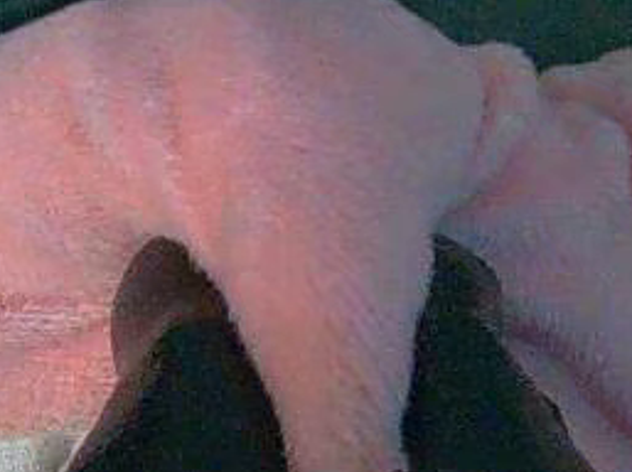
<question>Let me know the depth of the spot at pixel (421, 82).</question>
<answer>roughly 99 mm</answer>
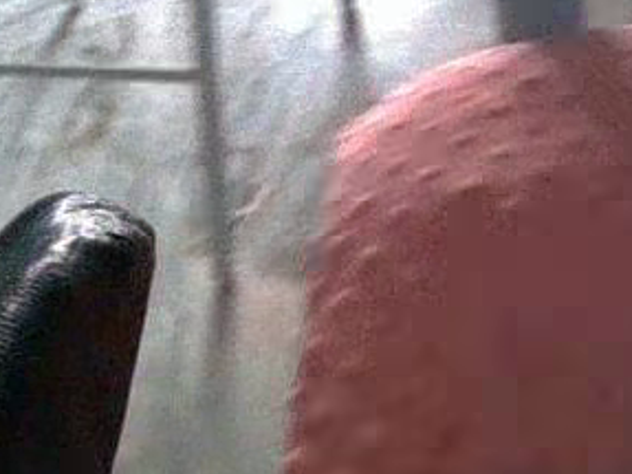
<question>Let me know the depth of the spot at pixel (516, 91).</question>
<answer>roughly 359 mm</answer>
